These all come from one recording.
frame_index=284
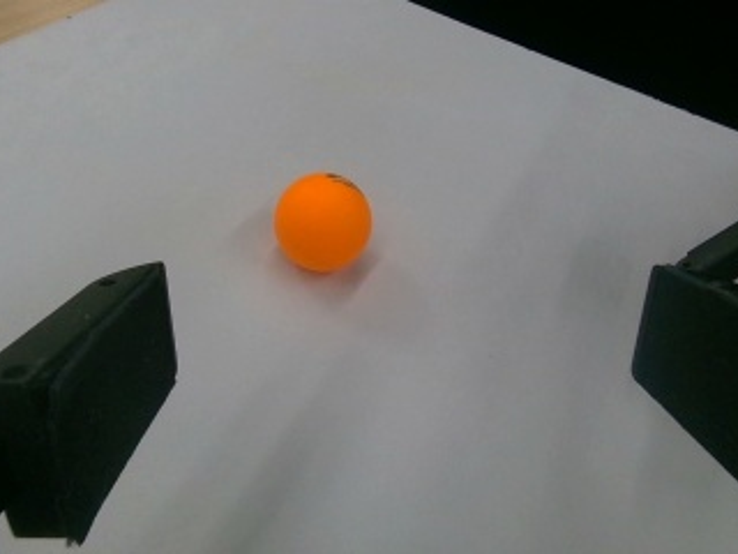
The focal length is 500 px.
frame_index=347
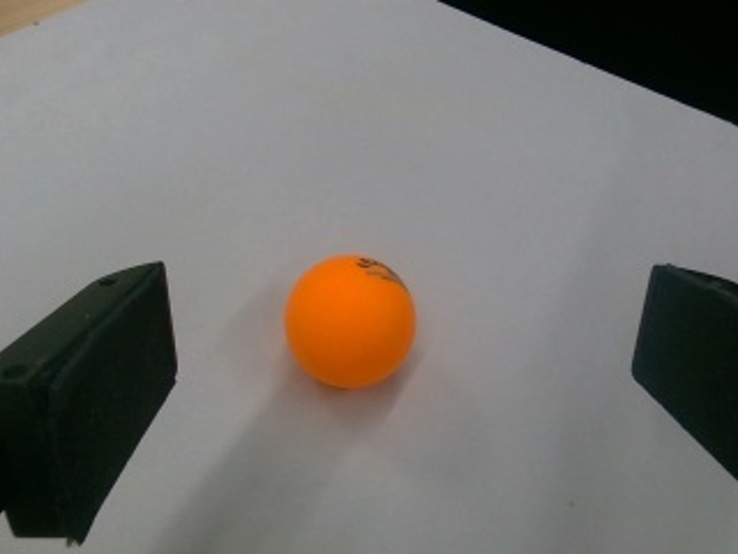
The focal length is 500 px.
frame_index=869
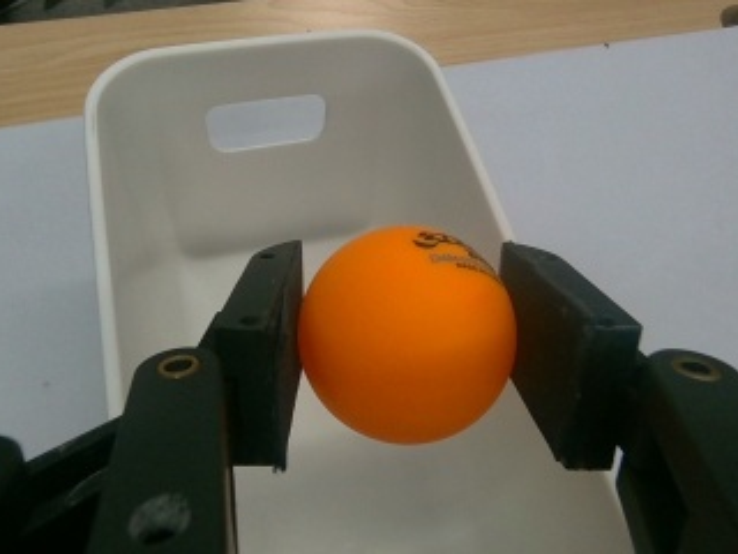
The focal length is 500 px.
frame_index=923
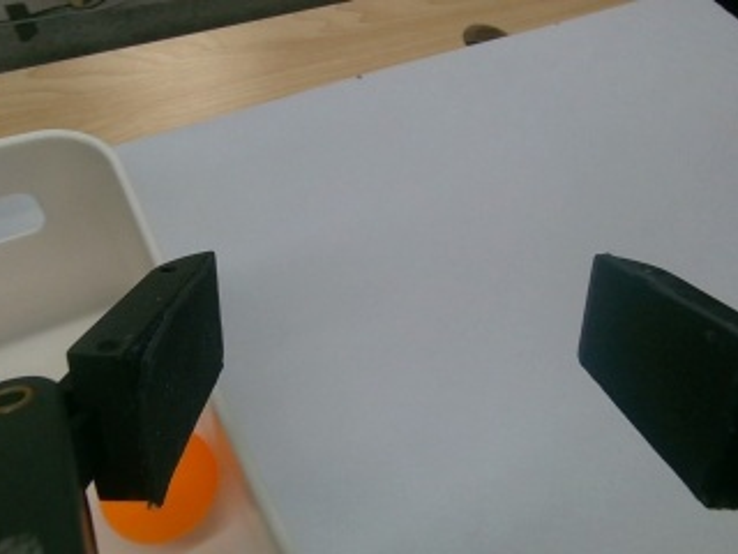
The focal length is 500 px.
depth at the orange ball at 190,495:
19.7 centimeters.
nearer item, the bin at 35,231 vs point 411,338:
The bin at 35,231.
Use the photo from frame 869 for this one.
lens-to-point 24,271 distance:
21.0 centimeters.
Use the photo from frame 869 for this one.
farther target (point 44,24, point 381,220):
Point 44,24.
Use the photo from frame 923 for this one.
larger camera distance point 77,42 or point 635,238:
Point 77,42.
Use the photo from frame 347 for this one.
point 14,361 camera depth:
6.2 centimeters.
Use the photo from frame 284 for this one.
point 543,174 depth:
28.8 centimeters.
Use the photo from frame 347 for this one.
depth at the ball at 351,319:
13.9 centimeters.
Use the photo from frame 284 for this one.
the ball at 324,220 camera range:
19.2 centimeters.
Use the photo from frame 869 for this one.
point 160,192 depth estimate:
17.7 centimeters.
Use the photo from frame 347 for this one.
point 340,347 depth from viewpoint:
14.0 centimeters.
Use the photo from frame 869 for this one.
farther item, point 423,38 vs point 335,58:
Point 423,38.
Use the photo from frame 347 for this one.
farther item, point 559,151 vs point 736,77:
Point 736,77.
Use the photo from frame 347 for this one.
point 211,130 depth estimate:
22.3 centimeters.
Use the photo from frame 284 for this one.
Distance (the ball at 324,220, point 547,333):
10.9 centimeters.
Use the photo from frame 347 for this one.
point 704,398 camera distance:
8.4 centimeters.
